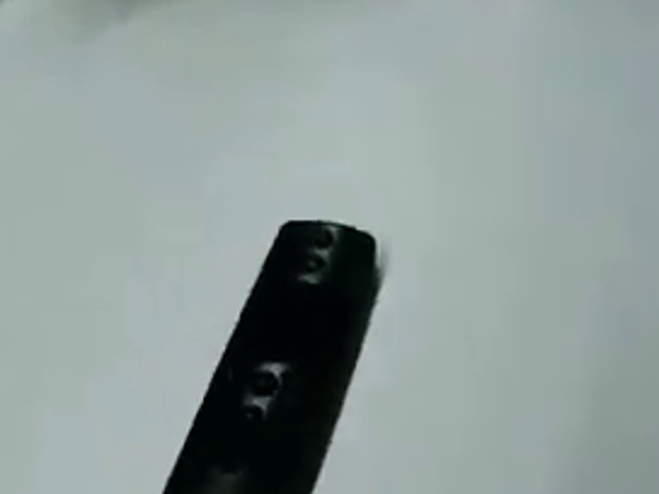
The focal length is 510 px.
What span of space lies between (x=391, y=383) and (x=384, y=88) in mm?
165

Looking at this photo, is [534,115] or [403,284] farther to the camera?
[534,115]

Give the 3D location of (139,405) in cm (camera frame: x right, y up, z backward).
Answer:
(-6.7, -5.6, -16.7)

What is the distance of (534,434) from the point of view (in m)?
0.151

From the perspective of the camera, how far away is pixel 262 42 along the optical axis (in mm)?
313

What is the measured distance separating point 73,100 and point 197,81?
91 mm

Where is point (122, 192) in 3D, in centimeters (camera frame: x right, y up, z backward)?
(-10.0, 2.9, -23.8)

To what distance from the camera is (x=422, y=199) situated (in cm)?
21.5

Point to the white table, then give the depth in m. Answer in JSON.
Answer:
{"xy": [589, 332], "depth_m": 0.171}

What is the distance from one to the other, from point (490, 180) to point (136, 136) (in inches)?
7.22

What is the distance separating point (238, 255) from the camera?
205 mm

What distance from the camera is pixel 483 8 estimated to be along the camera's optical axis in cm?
32.3

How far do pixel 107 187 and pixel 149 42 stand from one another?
6.19 inches

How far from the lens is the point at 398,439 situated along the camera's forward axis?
6.06 inches

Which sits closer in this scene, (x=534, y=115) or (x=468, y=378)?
(x=468, y=378)

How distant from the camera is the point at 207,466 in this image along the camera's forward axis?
14.0cm

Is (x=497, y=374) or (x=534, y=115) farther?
(x=534, y=115)

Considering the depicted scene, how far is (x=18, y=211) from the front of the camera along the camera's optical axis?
24.3 centimetres
